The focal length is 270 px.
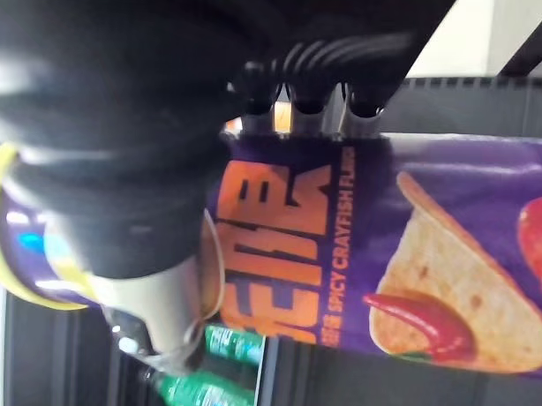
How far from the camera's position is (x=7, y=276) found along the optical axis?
93mm

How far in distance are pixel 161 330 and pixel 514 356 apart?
3.97 inches

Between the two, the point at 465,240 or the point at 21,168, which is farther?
the point at 465,240

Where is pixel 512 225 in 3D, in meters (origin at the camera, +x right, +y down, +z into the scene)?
(0.066, 0.006, 0.075)

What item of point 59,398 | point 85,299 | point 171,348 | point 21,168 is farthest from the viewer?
point 59,398

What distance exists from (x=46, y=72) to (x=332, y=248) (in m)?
0.07

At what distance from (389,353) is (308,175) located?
2.43 inches

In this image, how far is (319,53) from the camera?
67 millimetres

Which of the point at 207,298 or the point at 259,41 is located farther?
the point at 207,298

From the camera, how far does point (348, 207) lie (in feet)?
0.27

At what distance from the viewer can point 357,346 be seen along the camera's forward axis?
0.09m

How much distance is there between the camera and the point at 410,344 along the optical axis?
0.08 meters

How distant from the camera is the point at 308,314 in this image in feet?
0.27

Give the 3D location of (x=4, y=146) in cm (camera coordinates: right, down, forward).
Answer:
(-8.4, -1.8, 8.2)

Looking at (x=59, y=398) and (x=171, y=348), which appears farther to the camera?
(x=59, y=398)

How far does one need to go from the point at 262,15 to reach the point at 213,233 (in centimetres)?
6.0

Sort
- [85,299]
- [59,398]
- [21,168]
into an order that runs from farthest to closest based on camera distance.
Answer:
[59,398] → [85,299] → [21,168]

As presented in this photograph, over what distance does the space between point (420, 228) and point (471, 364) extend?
46 mm

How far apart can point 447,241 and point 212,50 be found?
7.7 cm

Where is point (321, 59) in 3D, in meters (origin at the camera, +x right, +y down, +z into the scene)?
(0.013, -0.036, 0.070)

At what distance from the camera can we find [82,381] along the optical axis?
0.41 metres

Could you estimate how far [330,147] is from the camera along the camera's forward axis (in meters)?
0.09

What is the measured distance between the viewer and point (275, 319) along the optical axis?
0.09 meters
